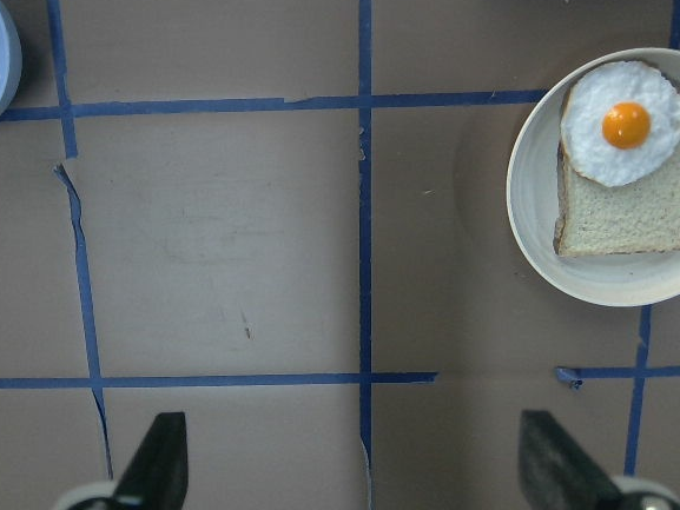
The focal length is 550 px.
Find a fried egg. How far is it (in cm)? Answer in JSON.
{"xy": [621, 118], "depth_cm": 40.5}
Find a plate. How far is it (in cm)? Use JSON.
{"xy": [639, 279], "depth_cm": 45.5}
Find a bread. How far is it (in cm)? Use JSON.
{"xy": [634, 218], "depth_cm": 43.5}
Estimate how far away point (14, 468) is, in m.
0.52
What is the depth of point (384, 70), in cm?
43.4
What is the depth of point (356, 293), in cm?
47.3
